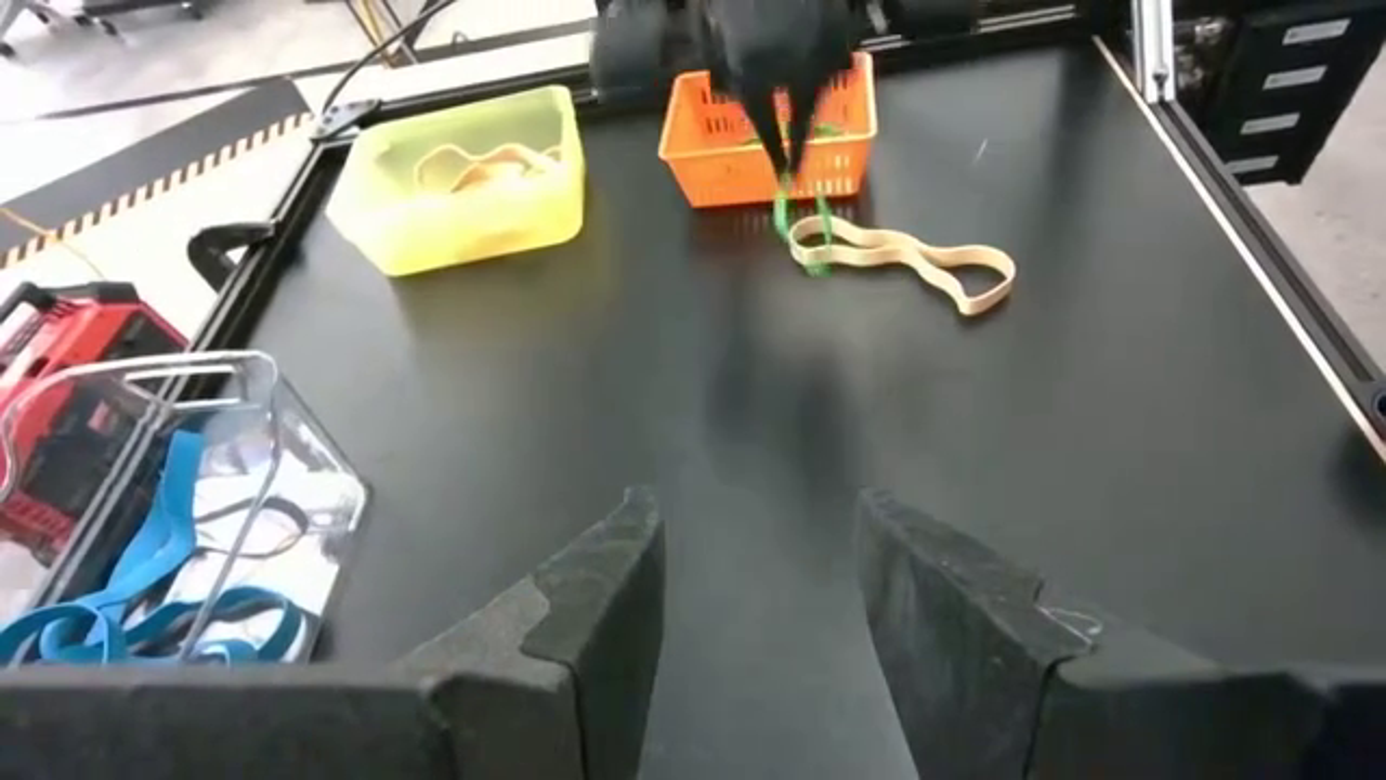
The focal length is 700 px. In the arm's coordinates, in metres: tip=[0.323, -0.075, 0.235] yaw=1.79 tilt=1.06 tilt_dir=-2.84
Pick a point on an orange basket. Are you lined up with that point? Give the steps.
Orange basket: at (724, 172)
Going straight down, the gripper lands: below the image
Gap right in the image ≈ -0.022 m
Gap up in the image ≈ 0.398 m
Image right, in the arm's axes = (cos(yaw), sin(yaw)) = (cos(1.79), sin(1.79)) = (-0.217, 0.976)
Image up, in the arm's axes = (-sin(yaw), cos(yaw)) = (-0.976, -0.217)
Move = gap right * image right + gap up * image up = -0.022 * (-0.217, 0.976) + 0.398 * (-0.976, -0.217) = (-0.384, -0.108) m
Goal = tip + move = (0.323, -0.075) + (-0.384, -0.108) = (-0.061, -0.183) m
Distance to move = sqrt((-0.384)^2 + (-0.108)^2) = 0.399 m
Lined up (within 0.02 m)? 0.399 >= 0.02, so no
